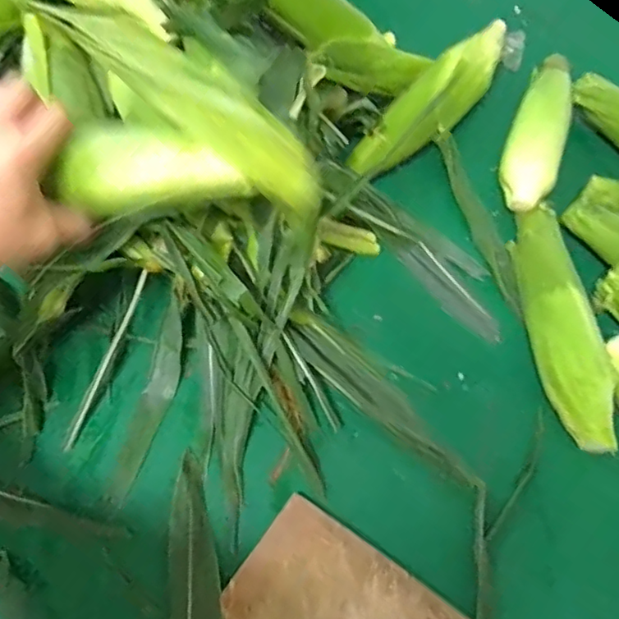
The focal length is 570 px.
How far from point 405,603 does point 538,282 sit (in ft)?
0.987

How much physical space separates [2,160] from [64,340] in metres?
0.217

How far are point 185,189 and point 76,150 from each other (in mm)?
79

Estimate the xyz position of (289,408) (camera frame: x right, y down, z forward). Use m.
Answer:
(-0.018, 0.087, 0.506)

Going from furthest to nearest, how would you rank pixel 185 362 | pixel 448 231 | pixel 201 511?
pixel 448 231 → pixel 185 362 → pixel 201 511

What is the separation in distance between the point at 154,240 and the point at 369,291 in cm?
21.2

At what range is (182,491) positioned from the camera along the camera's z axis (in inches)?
18.83

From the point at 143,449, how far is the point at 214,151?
10.55 inches

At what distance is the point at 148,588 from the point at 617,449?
15.97 inches

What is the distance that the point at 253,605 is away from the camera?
43.7 cm

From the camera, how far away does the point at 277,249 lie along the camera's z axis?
1.636 ft

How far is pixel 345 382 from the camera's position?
1.739 feet

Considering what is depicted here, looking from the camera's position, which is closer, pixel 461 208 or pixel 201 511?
pixel 201 511

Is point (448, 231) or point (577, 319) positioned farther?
point (448, 231)

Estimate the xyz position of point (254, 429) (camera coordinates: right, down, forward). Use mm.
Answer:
(-49, 106, 507)

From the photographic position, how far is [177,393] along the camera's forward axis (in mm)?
517

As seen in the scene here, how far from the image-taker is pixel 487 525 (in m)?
0.474

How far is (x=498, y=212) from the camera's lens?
609 millimetres

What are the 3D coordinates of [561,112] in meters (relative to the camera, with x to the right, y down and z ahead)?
(0.263, -0.207, 0.600)

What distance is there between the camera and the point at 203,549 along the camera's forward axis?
0.460 metres

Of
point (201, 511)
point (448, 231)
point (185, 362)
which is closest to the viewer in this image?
point (201, 511)

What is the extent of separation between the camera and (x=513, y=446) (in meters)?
0.507

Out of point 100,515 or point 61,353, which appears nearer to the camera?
point 100,515
